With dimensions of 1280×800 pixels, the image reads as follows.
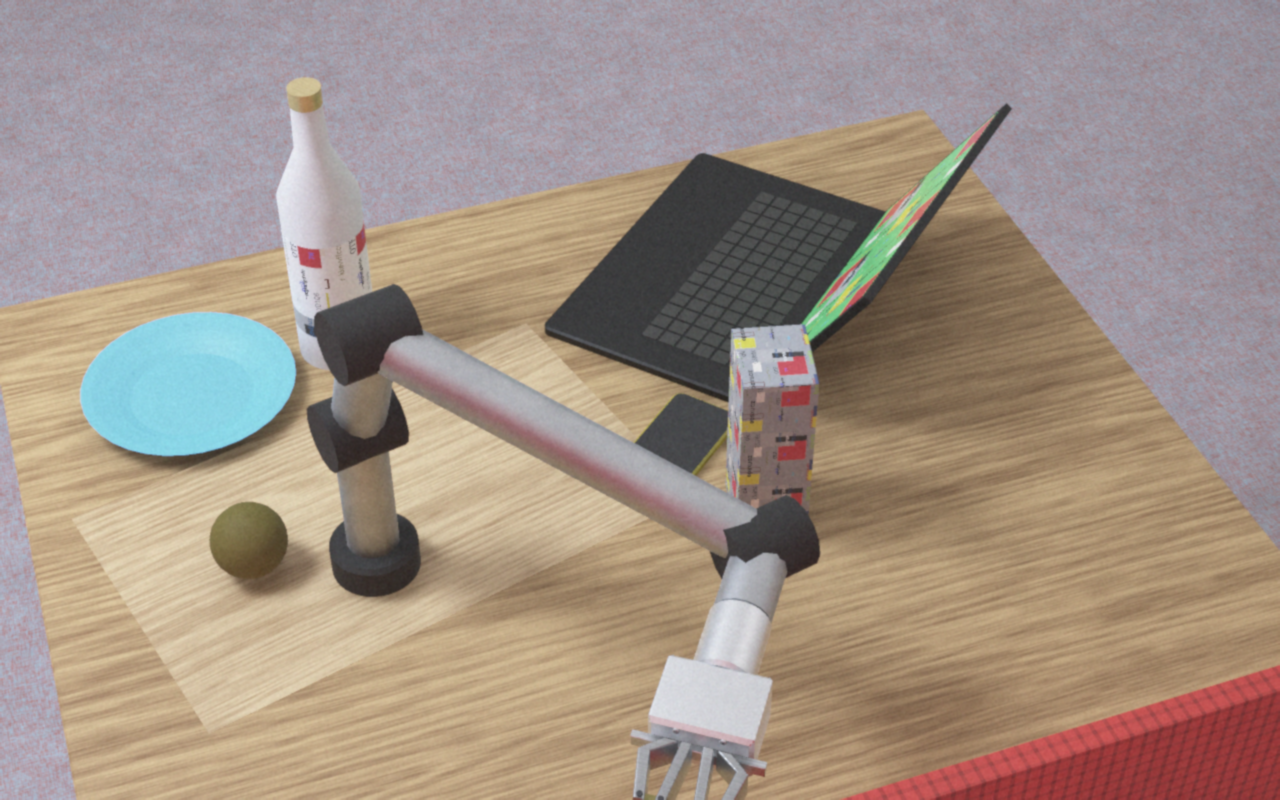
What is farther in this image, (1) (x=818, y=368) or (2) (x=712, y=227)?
(2) (x=712, y=227)

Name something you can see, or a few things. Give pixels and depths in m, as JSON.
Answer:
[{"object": "plate", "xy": [187, 383], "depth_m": 1.902}, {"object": "box", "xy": [771, 415], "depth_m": 1.650}]

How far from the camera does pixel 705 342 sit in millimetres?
1931

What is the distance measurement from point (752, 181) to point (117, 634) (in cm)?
83.6

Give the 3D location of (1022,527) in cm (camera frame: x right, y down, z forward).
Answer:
(34.0, 11.3, 176.8)

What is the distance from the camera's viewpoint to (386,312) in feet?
4.833

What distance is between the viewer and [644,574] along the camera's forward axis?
68.00 inches

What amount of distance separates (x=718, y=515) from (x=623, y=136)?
226.8 cm

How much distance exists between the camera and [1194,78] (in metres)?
3.821

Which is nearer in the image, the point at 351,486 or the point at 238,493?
the point at 351,486

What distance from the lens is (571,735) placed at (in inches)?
62.99

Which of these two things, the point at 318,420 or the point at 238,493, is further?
the point at 238,493

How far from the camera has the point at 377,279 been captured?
2022 millimetres

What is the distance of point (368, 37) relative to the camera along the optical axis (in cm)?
393.0

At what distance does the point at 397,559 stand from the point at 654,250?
50.1 cm

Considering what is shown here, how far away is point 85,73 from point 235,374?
2132 millimetres

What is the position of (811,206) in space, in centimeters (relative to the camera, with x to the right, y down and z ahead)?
(18.0, -20.4, 209.1)

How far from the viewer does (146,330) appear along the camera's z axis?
76.26 inches
